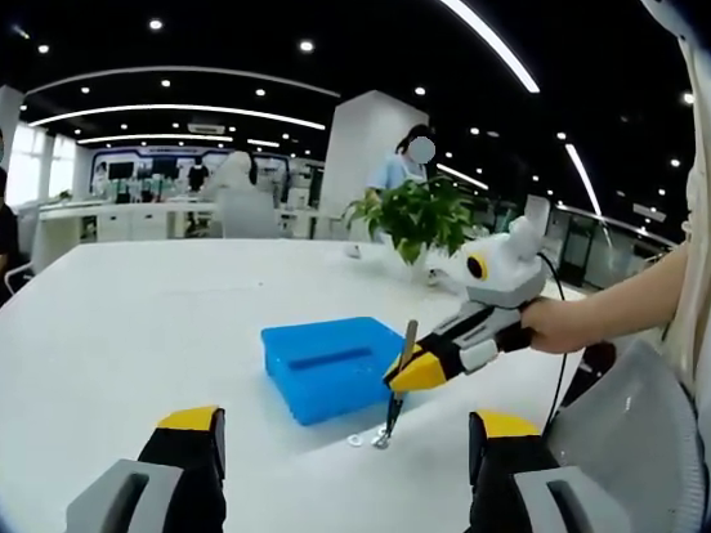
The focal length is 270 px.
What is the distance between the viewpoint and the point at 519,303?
212 millimetres

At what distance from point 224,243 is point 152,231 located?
5.721 ft

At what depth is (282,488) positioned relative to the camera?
0.517 feet

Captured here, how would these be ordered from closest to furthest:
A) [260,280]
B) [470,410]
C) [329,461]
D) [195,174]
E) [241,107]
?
[329,461] → [470,410] → [260,280] → [241,107] → [195,174]

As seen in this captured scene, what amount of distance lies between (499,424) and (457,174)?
505.5 cm

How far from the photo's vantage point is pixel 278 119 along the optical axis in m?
4.311

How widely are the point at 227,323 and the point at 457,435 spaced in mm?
372

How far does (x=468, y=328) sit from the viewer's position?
25.3cm

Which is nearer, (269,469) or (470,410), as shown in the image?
(269,469)

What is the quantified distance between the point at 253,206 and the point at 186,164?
379.5 cm

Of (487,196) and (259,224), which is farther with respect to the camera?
(487,196)

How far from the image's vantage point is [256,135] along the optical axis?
4446mm

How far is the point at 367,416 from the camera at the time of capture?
26.2 centimetres

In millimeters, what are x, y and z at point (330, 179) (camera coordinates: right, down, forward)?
(-333, -1174, 3535)

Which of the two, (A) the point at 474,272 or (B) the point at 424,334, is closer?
(A) the point at 474,272

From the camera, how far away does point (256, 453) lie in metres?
0.187

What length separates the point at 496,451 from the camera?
0.066m

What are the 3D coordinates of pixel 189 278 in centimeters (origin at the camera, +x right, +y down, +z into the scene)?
(-39.1, 2.5, 55.9)

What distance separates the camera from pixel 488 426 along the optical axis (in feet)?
0.268

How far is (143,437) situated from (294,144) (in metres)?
5.202

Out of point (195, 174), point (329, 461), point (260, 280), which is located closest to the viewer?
point (329, 461)

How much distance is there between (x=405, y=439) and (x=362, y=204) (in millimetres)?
720

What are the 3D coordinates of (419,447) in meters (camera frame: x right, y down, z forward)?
(0.065, 0.180, 0.223)
